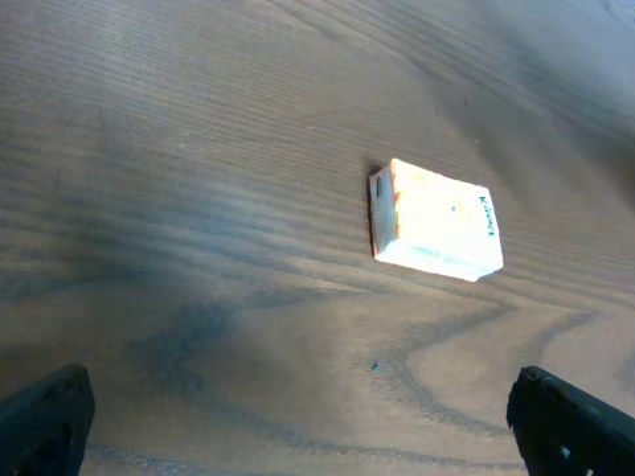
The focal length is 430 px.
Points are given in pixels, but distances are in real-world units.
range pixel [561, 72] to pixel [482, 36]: 11.3 centimeters
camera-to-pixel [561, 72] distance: 44.9 centimeters
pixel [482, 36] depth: 39.8 centimeters
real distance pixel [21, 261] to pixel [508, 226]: 28.6 centimeters
